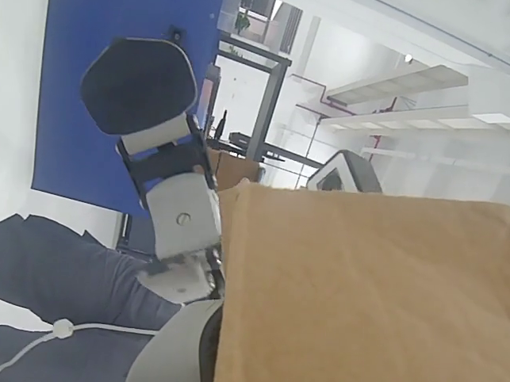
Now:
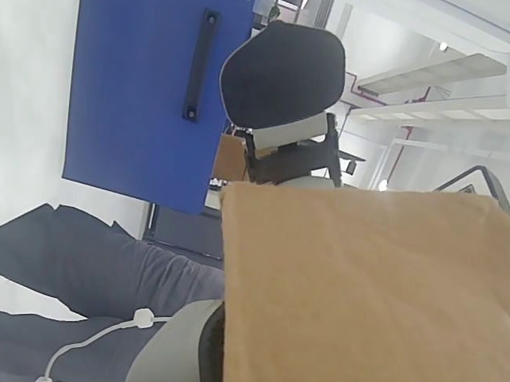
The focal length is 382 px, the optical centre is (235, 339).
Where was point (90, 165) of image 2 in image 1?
[59, 176]
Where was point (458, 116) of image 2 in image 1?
[423, 126]
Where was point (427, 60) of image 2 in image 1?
[393, 72]
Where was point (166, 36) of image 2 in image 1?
hidden
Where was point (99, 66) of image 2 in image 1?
[67, 80]
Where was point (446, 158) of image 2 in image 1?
[412, 166]
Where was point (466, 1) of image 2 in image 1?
[429, 15]
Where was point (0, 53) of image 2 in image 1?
out of view
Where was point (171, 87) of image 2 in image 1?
hidden
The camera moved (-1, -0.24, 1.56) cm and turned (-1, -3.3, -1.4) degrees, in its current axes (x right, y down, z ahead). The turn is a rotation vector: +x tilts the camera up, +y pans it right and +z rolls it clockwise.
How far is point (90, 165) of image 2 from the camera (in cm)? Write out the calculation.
In image 1: (59, 176)
Lens distortion: small
With the camera's turn undone = (59, 176) rotated by (1, 3.3, 1.4) degrees = (88, 168)
Parallax in y = 168 − 165 = 3 px, too small to triangulate
Depth by eye ≈ 59.3 cm
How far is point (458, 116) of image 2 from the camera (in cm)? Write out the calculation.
In image 1: (423, 126)
Lens distortion: too large to triangulate
Depth by eye ≈ 593.1 cm
